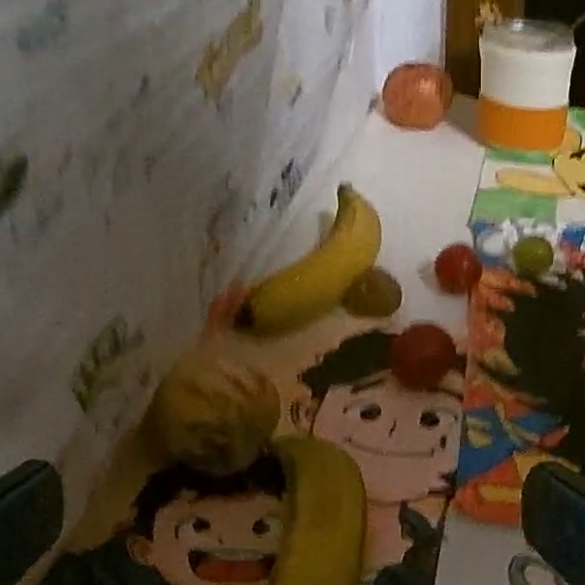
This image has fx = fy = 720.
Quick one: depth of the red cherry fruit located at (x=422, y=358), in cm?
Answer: 32.8
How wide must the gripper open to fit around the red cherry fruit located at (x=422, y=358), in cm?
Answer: 3.2
